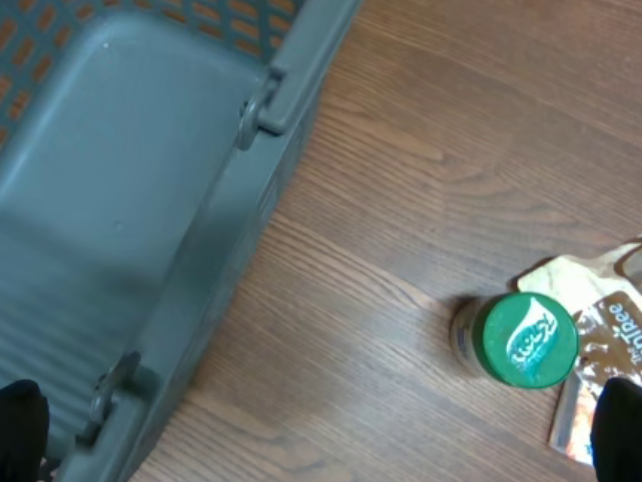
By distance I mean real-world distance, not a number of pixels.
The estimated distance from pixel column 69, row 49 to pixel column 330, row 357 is 36.4 centimetres.
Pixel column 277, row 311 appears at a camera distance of 41.7 centimetres.
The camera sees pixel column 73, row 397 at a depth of 39.0 centimetres.
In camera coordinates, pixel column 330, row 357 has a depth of 41.0 centimetres.
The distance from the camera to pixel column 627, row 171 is 44.2 centimetres.
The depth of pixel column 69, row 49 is 43.0 centimetres.
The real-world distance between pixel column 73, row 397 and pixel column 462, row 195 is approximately 37.5 centimetres.
